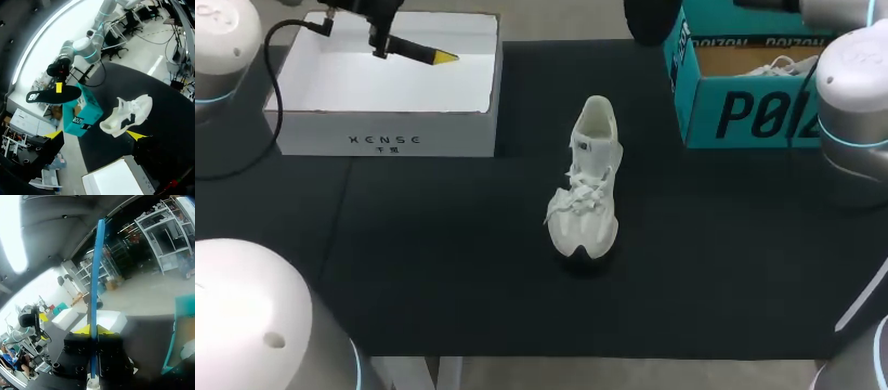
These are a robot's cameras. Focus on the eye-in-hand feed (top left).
From the camera's viewpoint, is the shoe located at (x=127, y=116) closer in than the point at (x=155, y=45)?
yep
From the camera's viewpoint, is the insole located at (x=53, y=94) closer in than the point at (x=112, y=66)?
yep
From the camera's viewpoint, is the point at (x=48, y=117) closer in than the point at (x=88, y=94)?
nope
